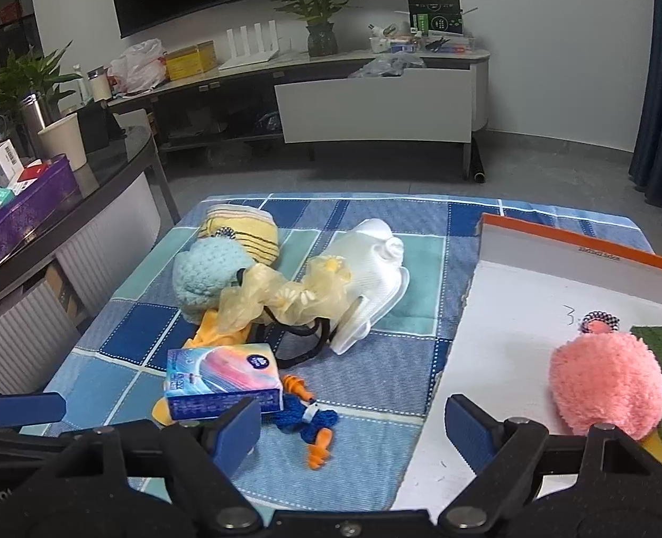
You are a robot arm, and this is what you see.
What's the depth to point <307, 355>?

27.6 cm

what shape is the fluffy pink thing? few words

roughly round, like a ball

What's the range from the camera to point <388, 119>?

114.0 cm

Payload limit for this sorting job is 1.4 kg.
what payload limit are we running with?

The payload limit is 1.4 kg.

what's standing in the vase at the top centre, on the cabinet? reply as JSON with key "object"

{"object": "green leafy plant"}

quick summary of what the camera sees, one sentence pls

A robot gripper faces a table with a blue patchwork cloth, holding a pile of mixed items and a white box with a fluffy ball in it, with a living room cabinet behind.

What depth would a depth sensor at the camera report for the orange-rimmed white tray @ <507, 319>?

28.4 cm

